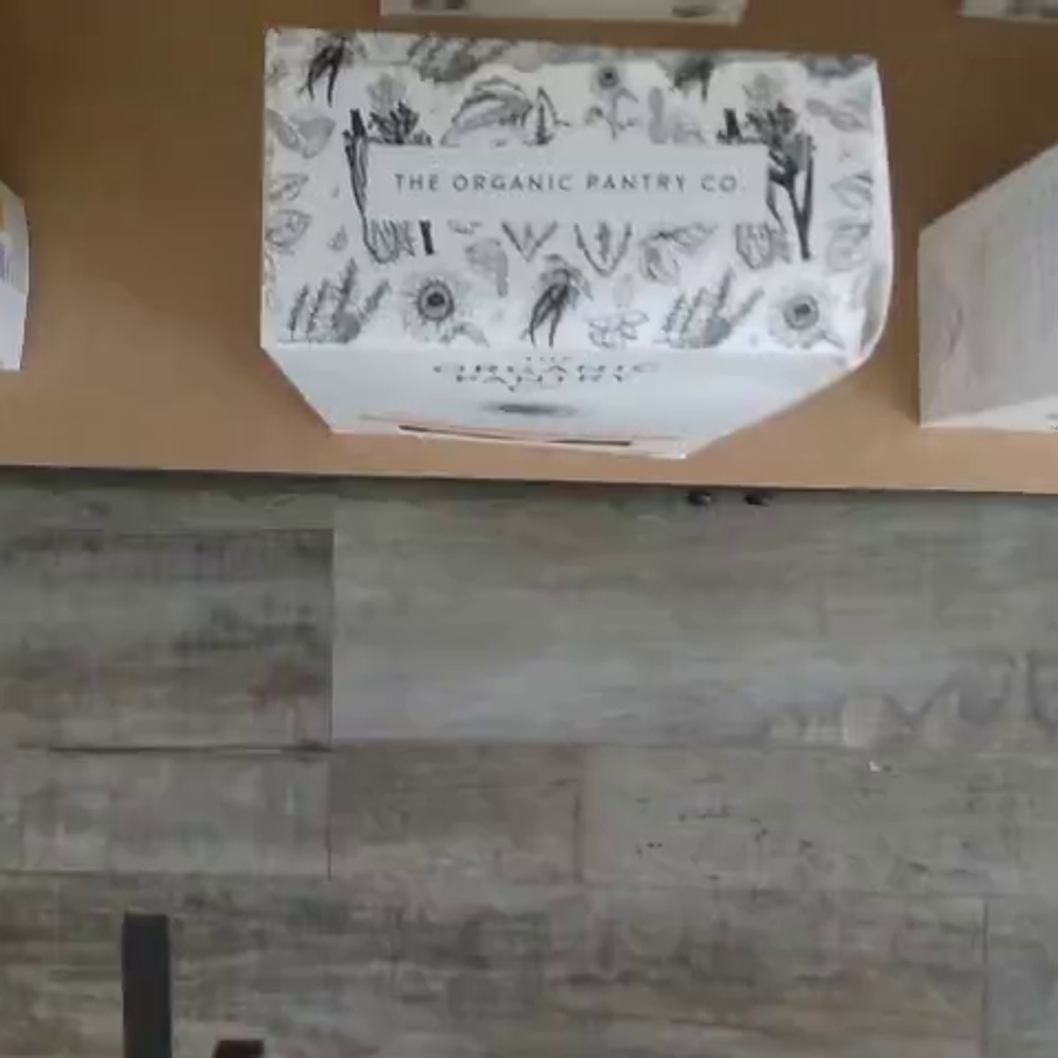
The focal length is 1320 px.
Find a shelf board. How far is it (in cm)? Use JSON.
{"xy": [115, 111], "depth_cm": 45.0}
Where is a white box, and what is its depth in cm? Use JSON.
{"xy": [536, 243], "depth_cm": 25.9}
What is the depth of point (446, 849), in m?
0.513
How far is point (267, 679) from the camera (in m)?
0.519
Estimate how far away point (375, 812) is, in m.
0.515
